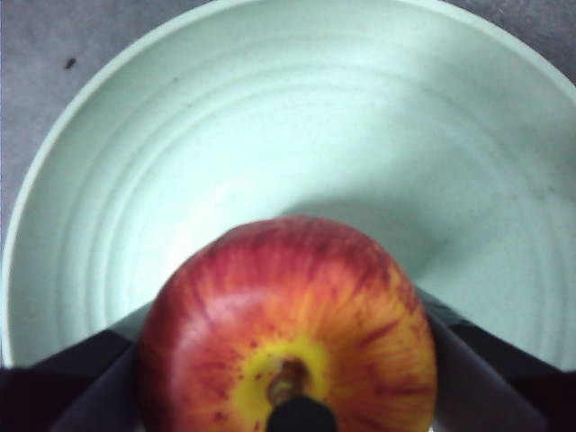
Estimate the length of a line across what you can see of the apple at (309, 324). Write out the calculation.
Actual size ≈ 6.1 cm
Edges: (145, 324), (427, 324)
Size in pixels = 427 - 145 = 282 px
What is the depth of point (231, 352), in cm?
7.7
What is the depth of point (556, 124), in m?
0.117
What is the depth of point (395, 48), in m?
0.122
